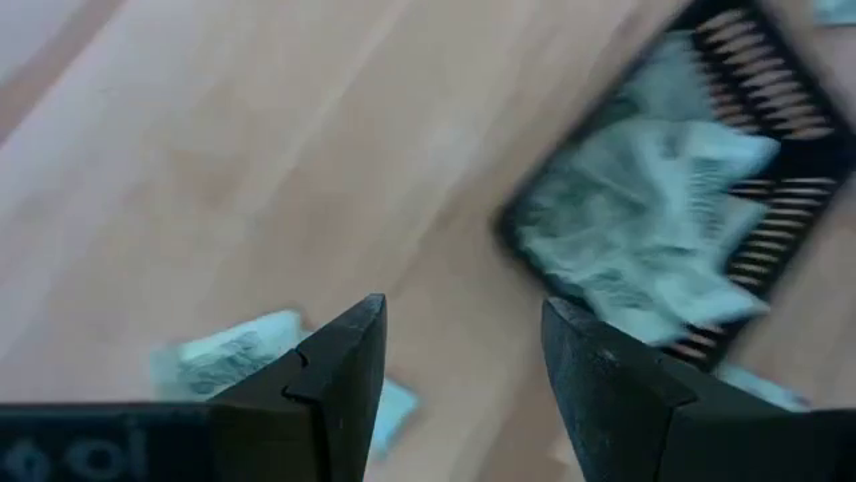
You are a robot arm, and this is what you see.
(1) Is the black tray at pixel (789, 113) located at the right of the gripper, in this picture? Write 1 for yes and 0 for no.
Solution: 1
(2) What is the forward (approach-axis) distance from the jaw tips to the black tray at pixel (789, 113)?
Solution: 110 mm.
(3) Which way, up or down in its own camera frame, should the end effector shift to point directly at the black tray at pixel (789, 113)?
Solution: Up.
